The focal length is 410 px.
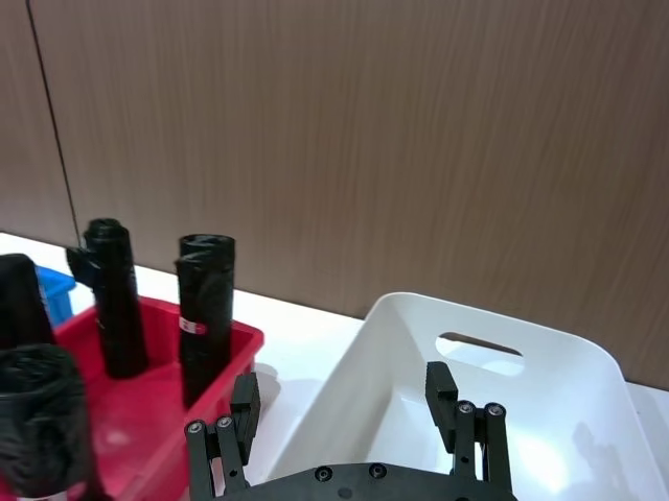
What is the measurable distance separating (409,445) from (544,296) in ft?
0.755

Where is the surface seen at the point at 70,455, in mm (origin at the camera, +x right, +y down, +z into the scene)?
(-130, 102, 202)

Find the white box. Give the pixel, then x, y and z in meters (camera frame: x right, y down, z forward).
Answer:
(491,381), at (0.150, 0.123, 0.386)

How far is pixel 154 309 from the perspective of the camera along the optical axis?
1.369 ft

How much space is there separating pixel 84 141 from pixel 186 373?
39.7 cm

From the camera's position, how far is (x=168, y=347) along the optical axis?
0.431m

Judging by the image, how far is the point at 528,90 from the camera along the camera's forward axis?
39.0 centimetres

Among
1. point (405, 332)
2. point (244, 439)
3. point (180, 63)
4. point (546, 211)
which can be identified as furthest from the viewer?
point (180, 63)

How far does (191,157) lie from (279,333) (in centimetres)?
25.3

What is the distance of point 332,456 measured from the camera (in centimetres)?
30.3

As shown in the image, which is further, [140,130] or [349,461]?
[140,130]

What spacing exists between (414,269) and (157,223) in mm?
369

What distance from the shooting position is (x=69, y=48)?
1.704 ft

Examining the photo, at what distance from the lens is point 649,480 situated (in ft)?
0.799

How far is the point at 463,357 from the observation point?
0.485m

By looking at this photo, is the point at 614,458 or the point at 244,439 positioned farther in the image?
the point at 614,458

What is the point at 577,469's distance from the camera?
1.081 ft

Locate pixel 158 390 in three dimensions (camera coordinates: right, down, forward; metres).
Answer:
(-0.171, 0.137, 0.401)

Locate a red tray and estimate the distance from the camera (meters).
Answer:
(137, 387), 0.403 meters
